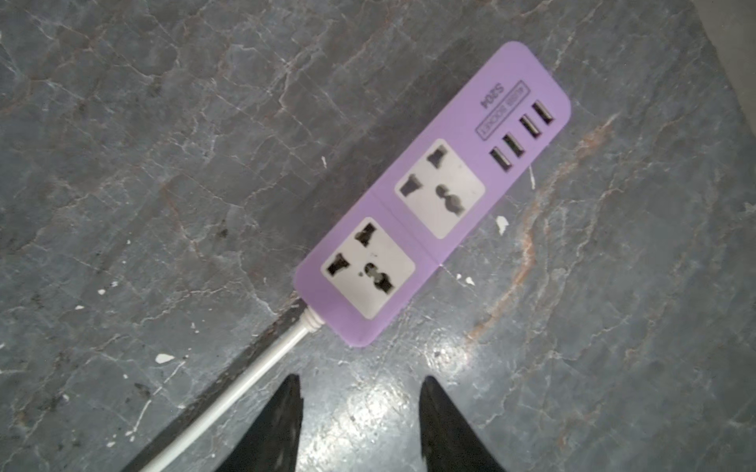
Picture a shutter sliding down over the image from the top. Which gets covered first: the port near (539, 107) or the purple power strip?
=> the port
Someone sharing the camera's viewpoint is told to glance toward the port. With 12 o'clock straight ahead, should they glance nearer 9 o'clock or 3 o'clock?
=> 3 o'clock
